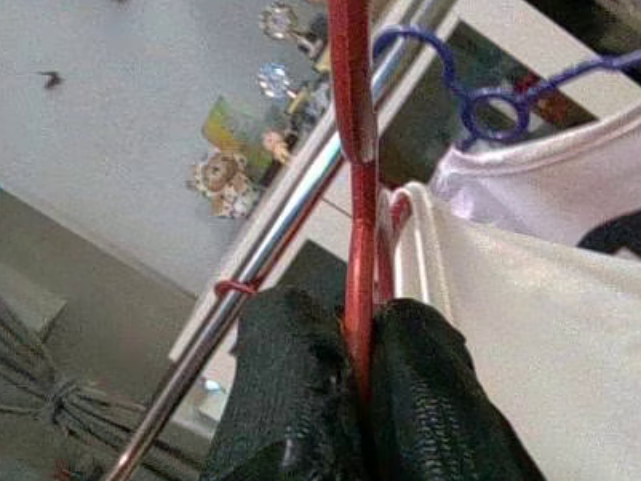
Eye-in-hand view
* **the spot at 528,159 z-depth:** 16 inches
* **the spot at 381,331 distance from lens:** 3 inches
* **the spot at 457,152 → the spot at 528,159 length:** 2 inches
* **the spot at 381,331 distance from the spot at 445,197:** 16 inches
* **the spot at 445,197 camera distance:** 18 inches
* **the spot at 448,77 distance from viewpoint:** 15 inches
